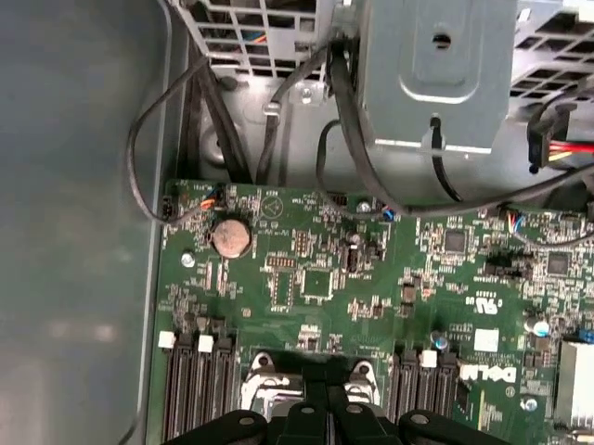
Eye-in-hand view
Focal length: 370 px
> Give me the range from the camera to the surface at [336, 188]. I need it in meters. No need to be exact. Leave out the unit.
0.22
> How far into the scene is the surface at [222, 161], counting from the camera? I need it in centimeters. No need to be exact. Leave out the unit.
22
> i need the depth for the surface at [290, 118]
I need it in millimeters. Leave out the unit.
217
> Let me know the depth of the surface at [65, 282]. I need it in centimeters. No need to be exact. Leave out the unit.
13
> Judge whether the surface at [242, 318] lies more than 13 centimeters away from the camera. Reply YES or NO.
YES.
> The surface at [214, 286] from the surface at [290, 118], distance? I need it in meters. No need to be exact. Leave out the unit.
0.11
